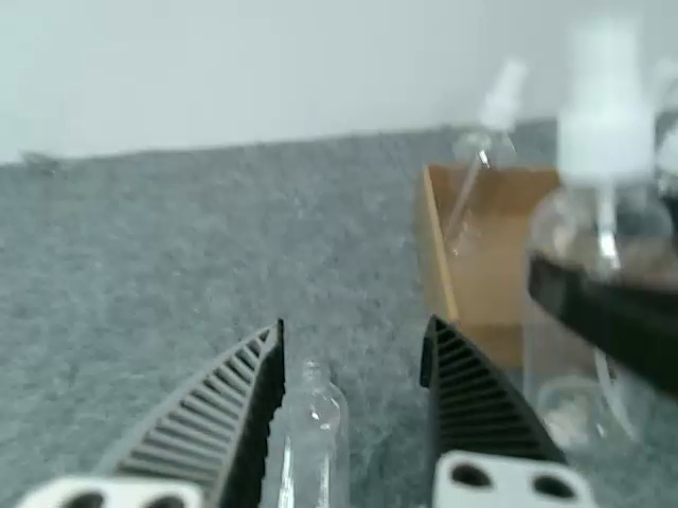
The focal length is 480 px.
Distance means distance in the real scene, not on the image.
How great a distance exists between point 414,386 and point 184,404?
204 millimetres

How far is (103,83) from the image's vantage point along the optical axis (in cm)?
46.8

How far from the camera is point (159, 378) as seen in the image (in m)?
0.29

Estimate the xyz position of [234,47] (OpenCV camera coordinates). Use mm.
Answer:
(-98, -201, 456)

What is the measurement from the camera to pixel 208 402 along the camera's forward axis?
0.10 metres

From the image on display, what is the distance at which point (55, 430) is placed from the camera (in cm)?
26.7

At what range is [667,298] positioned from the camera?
0.12 m

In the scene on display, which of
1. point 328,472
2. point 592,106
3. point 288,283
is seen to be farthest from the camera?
point 288,283

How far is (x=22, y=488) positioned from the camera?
24.8 cm

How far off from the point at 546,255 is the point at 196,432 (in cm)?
11.4

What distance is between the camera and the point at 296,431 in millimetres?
262

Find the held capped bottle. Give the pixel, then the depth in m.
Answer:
(599,243), 0.142 m

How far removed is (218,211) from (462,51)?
295 mm

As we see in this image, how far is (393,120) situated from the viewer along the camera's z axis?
0.53 metres

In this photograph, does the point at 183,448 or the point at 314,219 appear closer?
the point at 183,448

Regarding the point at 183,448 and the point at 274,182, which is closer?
the point at 183,448

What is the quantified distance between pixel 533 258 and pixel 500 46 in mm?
410

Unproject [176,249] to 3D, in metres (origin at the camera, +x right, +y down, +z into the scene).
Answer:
(-0.126, -0.008, 0.373)
